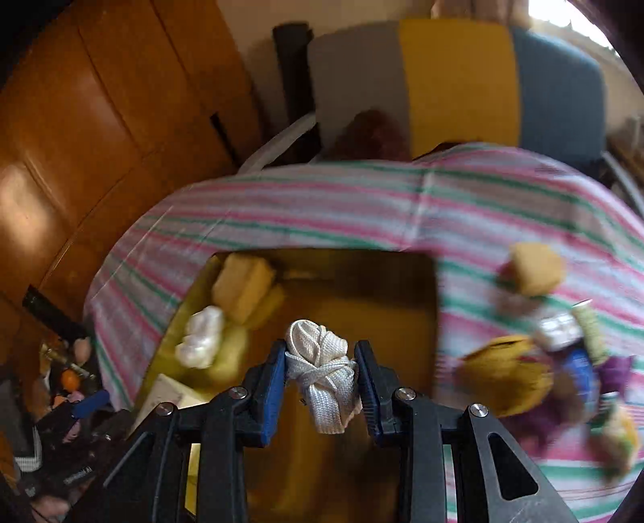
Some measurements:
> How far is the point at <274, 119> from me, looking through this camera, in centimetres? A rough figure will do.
116
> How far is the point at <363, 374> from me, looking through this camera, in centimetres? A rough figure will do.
9
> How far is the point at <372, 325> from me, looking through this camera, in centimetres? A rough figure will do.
24
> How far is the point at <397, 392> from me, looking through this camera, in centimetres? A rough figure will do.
8
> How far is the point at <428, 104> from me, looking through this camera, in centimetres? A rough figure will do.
59
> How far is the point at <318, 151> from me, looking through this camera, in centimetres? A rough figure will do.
94
